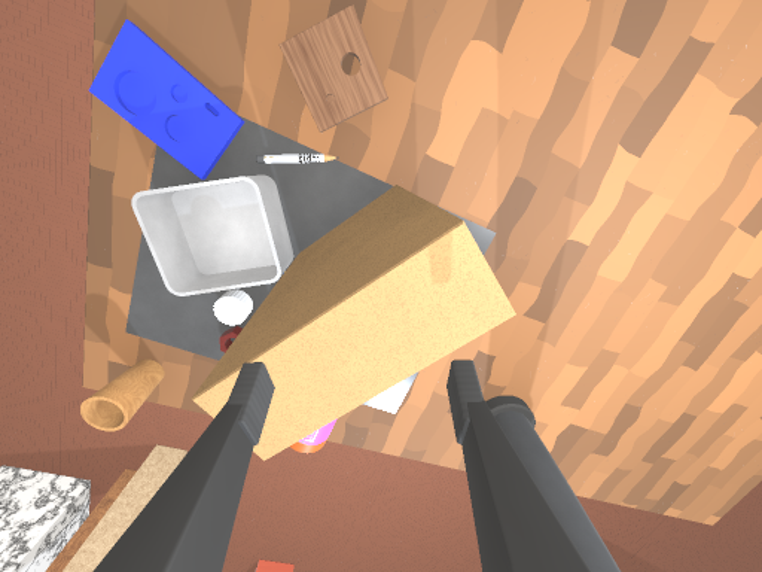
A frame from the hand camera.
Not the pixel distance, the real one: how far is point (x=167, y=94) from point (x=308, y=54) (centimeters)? 14
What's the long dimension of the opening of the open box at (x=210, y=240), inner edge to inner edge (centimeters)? 11
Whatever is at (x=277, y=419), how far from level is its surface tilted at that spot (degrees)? 0
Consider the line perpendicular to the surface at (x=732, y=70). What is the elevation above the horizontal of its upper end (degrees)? 90
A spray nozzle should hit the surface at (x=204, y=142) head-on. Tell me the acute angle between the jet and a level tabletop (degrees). 90
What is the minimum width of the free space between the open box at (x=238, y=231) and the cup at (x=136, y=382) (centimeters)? 14
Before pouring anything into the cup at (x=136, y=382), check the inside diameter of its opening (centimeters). 4
